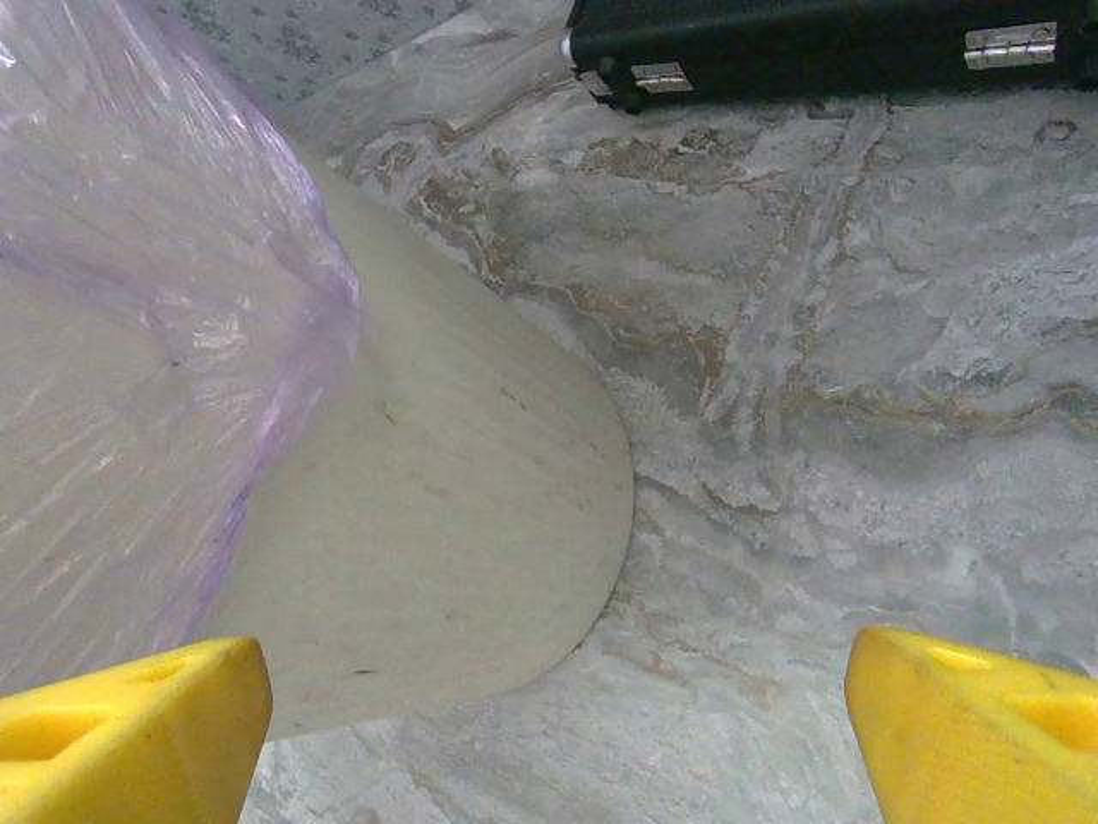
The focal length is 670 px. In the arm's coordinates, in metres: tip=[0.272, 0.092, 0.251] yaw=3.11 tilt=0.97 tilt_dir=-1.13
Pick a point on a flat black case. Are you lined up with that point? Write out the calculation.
Flat black case: at (824, 43)
Where the gripper would land if lowered vertically: (875, 672)
Offset right in the image ≈ 0.039 m, after correcting for the viewing angle (in raw pixels, the point is left of the landing spot)
Offset up in the image ≈ 0.277 m
Image right, in the arm's axes = (cos(yaw), sin(yaw)) = (cos(3.11), sin(3.11)) = (-1.000, 0.032)
Image up, in the arm's axes = (-sin(yaw), cos(yaw)) = (-0.032, -1.000)
Move = offset right × image right + offset up × image up = 0.039 × (-1.000, 0.032) + 0.277 × (-0.032, -1.000) = (-0.048, -0.276) m
New position = tip + move = (0.272, 0.092) + (-0.048, -0.276) = (0.224, -0.184) m
Length of the move = √((-0.048)² + (-0.276)²) = 0.280 m
Lined up (within 0.02 m)? 0.280 ≥ 0.02, so no
